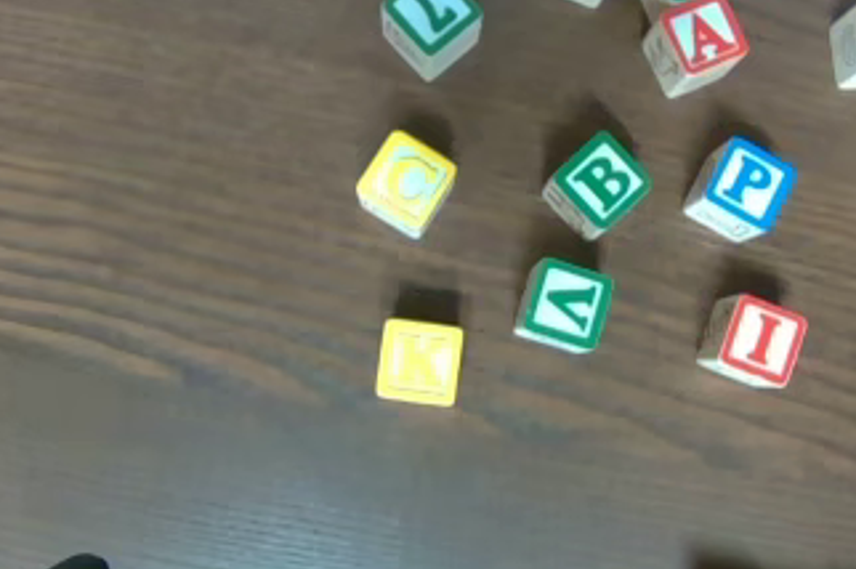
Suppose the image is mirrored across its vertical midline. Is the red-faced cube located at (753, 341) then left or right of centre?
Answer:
Left
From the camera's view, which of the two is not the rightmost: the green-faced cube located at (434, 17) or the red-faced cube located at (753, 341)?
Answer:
The green-faced cube
